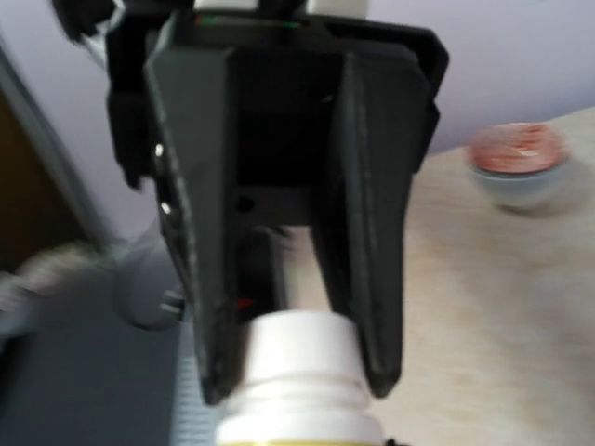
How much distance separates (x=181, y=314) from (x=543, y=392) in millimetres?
418

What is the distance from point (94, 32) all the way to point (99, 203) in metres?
0.393

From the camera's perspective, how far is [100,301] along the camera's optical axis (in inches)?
26.35

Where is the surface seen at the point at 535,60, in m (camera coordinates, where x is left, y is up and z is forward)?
(-0.382, 0.257, 0.677)

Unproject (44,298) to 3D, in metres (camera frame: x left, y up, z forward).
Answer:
(0.415, -0.125, 0.732)

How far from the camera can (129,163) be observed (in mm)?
152

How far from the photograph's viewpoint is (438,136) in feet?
2.406

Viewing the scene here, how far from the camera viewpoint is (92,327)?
0.625 meters

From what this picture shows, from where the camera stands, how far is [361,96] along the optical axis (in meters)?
0.106

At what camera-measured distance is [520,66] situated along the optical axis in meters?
0.680

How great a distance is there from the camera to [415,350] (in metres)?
0.433

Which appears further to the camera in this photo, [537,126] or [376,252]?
[537,126]

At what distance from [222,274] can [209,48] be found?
0.177 feet

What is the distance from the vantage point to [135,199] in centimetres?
74.9

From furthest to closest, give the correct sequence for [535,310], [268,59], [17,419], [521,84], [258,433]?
[521,84]
[17,419]
[535,310]
[268,59]
[258,433]

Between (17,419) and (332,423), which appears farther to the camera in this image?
(17,419)

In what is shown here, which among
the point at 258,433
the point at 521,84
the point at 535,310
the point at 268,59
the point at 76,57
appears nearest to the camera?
the point at 258,433

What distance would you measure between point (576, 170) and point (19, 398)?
0.783 meters

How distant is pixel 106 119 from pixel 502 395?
0.626 meters

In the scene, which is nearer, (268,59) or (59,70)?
(268,59)

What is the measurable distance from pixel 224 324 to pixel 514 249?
1.574ft

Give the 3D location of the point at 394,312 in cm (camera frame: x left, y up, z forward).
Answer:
(-2.0, -1.7, 9.1)

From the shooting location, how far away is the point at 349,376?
83mm
